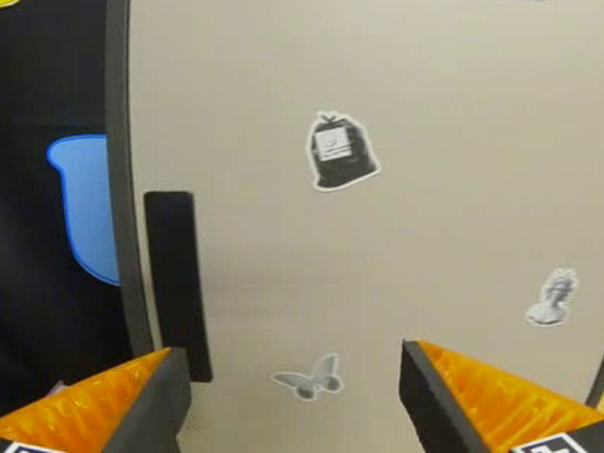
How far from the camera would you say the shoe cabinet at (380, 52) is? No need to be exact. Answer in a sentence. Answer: That's 11 inches.
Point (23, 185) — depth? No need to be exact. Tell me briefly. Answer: Approximately 29 inches.
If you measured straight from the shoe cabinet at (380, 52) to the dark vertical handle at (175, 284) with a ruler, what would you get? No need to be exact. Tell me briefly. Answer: Just about 9 inches.
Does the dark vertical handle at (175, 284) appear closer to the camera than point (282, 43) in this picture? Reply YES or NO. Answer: NO
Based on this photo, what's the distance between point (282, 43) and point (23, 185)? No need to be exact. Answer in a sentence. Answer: The distance is about 27 inches.
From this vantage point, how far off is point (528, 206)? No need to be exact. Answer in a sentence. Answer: I'd estimate 11 inches.
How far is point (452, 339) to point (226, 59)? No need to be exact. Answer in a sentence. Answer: It's about 11 inches.
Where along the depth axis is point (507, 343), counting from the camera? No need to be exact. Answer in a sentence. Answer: The camera is 12 inches from point (507, 343).
